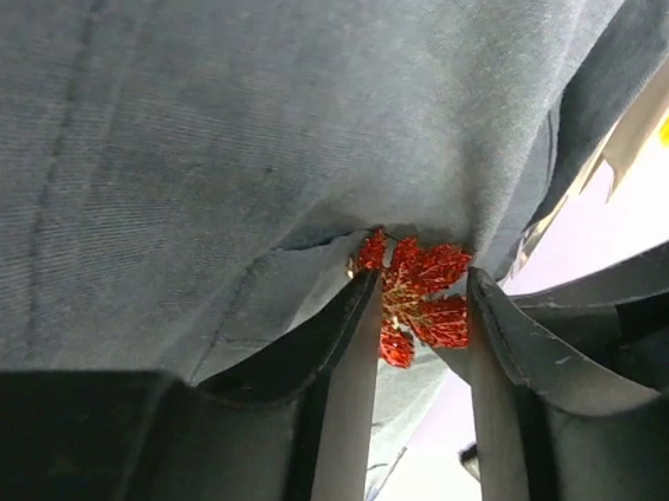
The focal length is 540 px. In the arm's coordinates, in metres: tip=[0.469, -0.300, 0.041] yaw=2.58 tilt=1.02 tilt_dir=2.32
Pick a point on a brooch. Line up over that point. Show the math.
Brooch: at (414, 296)
Where the gripper would land: (414, 276)
Offset right in the image ≈ -0.003 m
Offset up in the image ≈ -0.007 m
Image right, in the arm's axes = (cos(yaw), sin(yaw)) = (cos(2.58), sin(2.58)) = (-0.846, 0.533)
Image up, in the arm's axes = (-sin(yaw), cos(yaw)) = (-0.533, -0.846)
Move = offset right * image right + offset up * image up = -0.003 * (-0.846, 0.533) + (-0.007) * (-0.533, -0.846) = (0.006, 0.004) m
Goal = tip + move = (0.469, -0.300) + (0.006, 0.004) = (0.475, -0.296) m
Distance to move = sqrt(0.006^2 + 0.004^2) = 0.007 m
Already lined up (within 0.02 m)? 0.007 < 0.02, so yes
